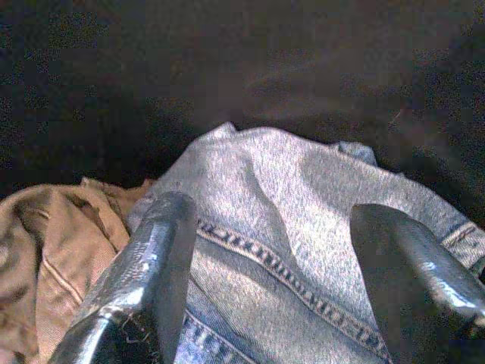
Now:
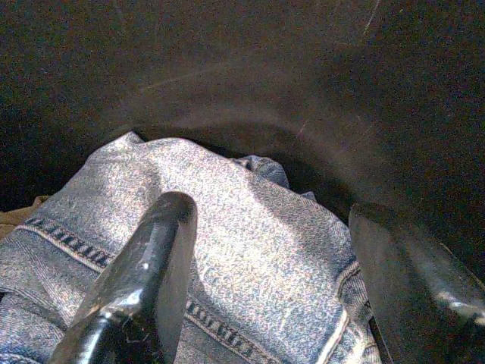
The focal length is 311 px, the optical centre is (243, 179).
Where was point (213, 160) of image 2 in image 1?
[305, 146]
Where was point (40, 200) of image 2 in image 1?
[149, 182]
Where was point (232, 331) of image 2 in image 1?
[323, 302]
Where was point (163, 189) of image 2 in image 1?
[256, 173]
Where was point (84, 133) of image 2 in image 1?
[189, 123]
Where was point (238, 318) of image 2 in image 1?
[329, 289]
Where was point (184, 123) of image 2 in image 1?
[278, 113]
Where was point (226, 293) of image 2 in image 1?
[318, 266]
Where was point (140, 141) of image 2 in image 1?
[235, 130]
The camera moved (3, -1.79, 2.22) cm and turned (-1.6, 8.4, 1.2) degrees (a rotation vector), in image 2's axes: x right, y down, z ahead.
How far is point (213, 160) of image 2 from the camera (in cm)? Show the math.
In image 1: (305, 146)
Lens distortion: small
With the camera's turn undone = (305, 146) rotated by (1.6, -8.4, -1.2) degrees = (258, 137)
Disparity in x = 258 - 213 = 45 px
Pixels from centre = 258 - 243 = 15 px
Depth = (focal length * move right - pixels from centre * move ahead) / disparity = (311 * 3 - 15 * 2.22) / 45 = (933 - 33.3) / 45 = 899.7 / 45 = 20.0 cm
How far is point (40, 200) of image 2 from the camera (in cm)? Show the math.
In image 1: (149, 182)
Lens distortion: small
With the camera's turn undone = (149, 182) rotated by (1.6, -8.4, -1.2) degrees = (97, 176)
Disparity in x = 97 - 40 = 57 px
Pixels from centre = 97 - 243 = -146 px
Depth = (focal length * move right - pixels from centre * move ahead) / disparity = (311 * 3 - (-146) * 2.22) / 57 = (933 - (-324.12)) / 57 = 1257.12 / 57 = 22.1 cm
